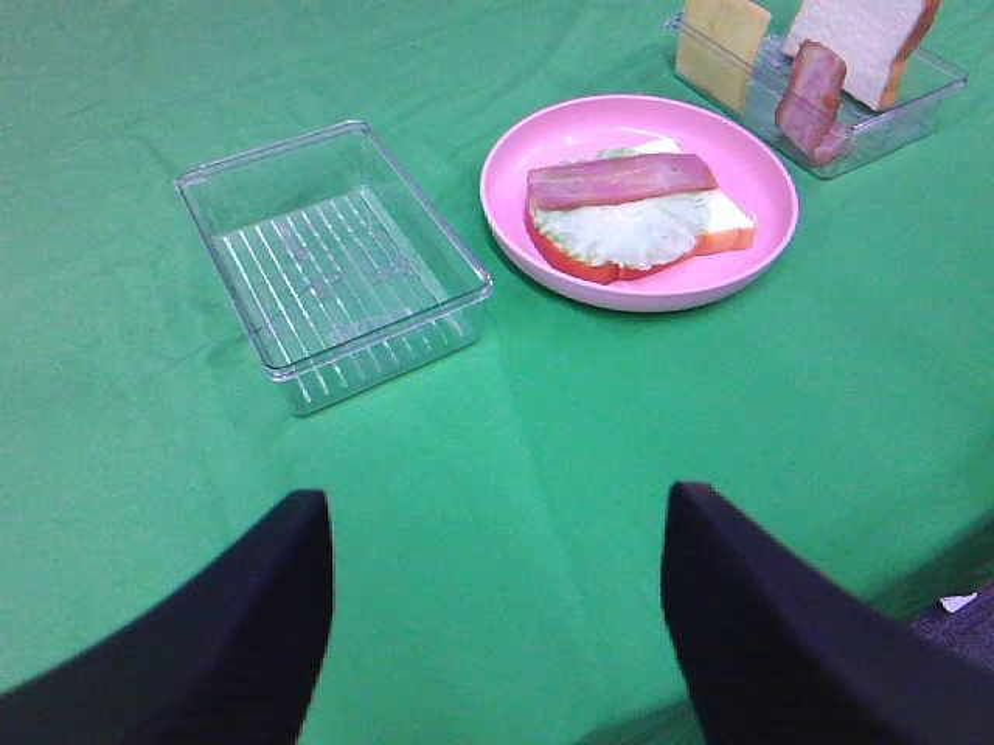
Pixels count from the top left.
What depth does the camera see the bacon strip seen at x=623, y=179 at? -> 52.0cm
which way to nudge the arm for the bacon strip seen at x=623, y=179, left or right -> right
